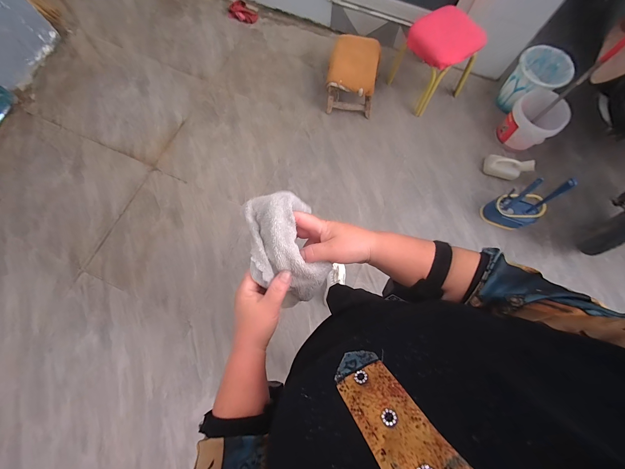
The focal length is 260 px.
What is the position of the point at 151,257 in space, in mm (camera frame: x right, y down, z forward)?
(-732, 107, 1202)

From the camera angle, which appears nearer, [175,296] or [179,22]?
[175,296]

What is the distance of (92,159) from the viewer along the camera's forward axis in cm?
133.3

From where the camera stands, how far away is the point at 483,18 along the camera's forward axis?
1249 millimetres

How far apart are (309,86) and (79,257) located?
1.423 metres

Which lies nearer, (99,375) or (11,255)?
(99,375)

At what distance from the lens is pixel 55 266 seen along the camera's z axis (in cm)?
116.6

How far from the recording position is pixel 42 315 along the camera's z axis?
1114 mm

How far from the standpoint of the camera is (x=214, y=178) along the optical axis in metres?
1.318

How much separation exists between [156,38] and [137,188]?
96.9 cm

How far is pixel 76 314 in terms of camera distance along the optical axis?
111.5cm

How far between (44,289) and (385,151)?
169.9cm

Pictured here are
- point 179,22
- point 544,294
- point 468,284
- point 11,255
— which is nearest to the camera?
point 544,294

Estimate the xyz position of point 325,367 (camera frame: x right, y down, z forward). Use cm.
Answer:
(1.2, 11.9, 23.5)

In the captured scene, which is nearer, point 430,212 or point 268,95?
point 430,212

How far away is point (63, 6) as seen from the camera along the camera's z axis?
159.7 centimetres

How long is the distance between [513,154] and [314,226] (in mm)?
1460

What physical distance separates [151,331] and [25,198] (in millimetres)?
911

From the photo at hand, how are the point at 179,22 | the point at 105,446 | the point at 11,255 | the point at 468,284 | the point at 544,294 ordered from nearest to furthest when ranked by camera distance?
the point at 544,294 → the point at 468,284 → the point at 105,446 → the point at 11,255 → the point at 179,22

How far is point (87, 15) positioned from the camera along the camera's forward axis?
67.34 inches

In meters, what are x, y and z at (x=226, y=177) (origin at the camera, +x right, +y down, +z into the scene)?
(-0.431, -0.283, 1.319)

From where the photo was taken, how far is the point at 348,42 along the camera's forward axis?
4.024ft

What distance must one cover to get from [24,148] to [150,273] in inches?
38.43
